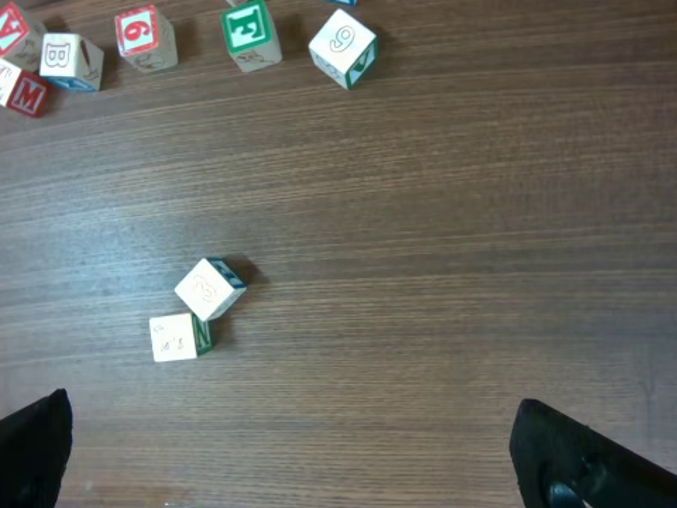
The estimated depth of the spot at pixel (413, 120) from the camera is 0.31 m.
The spot at pixel (24, 43) is at a depth of 0.30 m.
Along the camera's viewing axis, the spot at pixel (78, 55) is 0.30 m out.
The distance between the lens and the spot at pixel (605, 402) is 0.29 m.
Measured from the camera, the spot at pixel (62, 110) is 0.33 m away.
